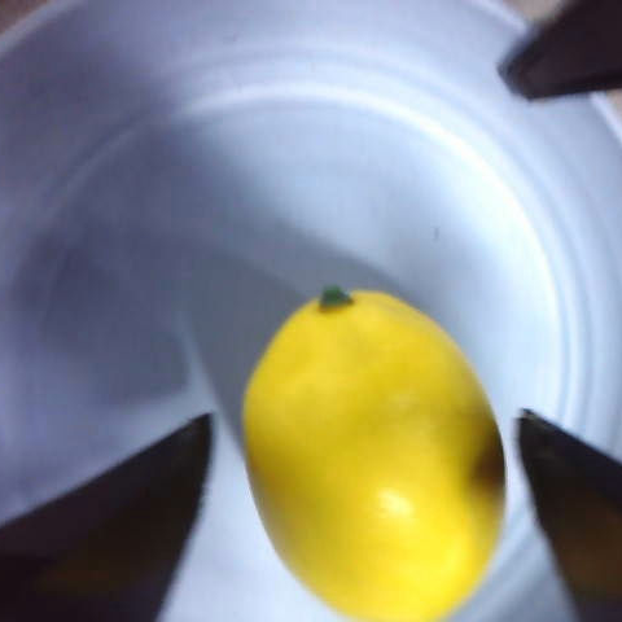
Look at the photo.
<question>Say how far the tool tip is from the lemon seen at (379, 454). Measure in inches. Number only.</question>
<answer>0.8</answer>
